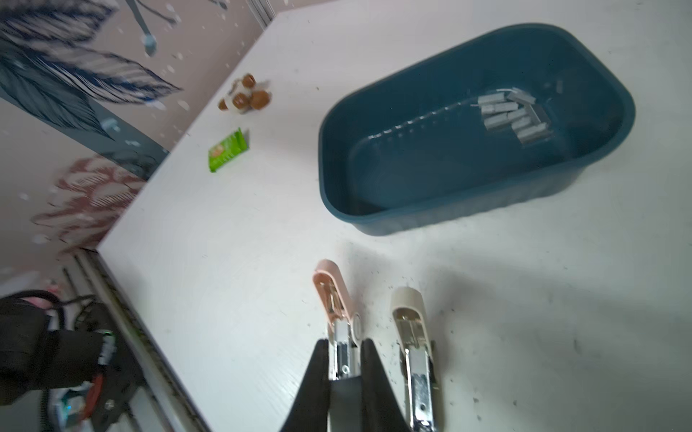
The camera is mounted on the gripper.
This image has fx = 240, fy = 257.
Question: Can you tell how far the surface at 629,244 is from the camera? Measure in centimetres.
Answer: ~18.5 centimetres.

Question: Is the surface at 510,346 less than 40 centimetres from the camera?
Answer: Yes.

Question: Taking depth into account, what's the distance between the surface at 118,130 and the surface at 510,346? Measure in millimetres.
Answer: ~766 millimetres.

